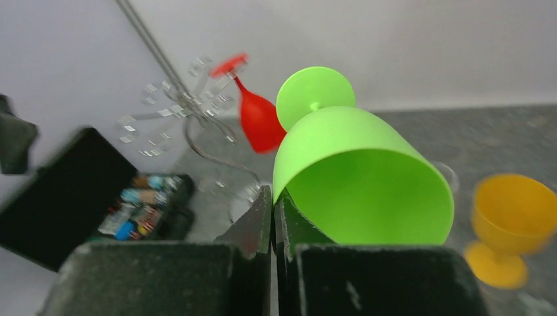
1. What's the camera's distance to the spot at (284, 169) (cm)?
12.6 centimetres.
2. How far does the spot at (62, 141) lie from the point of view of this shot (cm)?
73.3 centimetres.
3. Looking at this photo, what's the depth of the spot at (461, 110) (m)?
0.688 metres.
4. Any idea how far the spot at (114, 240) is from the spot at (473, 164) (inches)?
33.9 inches.
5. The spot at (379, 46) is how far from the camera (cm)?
67.9 centimetres.
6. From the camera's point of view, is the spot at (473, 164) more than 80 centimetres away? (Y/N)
N.
